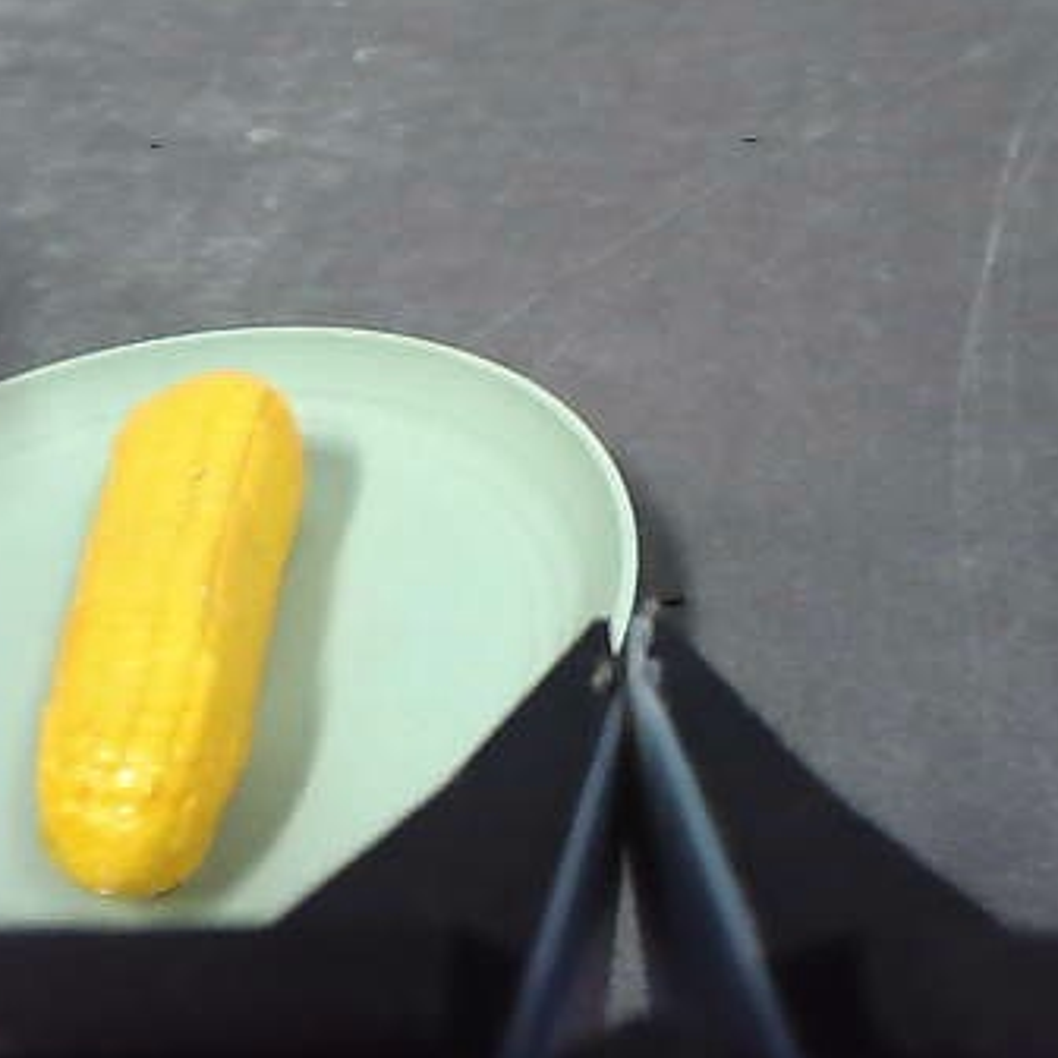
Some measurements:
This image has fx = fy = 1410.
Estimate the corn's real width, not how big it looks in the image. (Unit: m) 0.038 m
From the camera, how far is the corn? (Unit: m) 0.260 m
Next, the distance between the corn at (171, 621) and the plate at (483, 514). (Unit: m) 0.086 m
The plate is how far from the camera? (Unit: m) 0.329 m
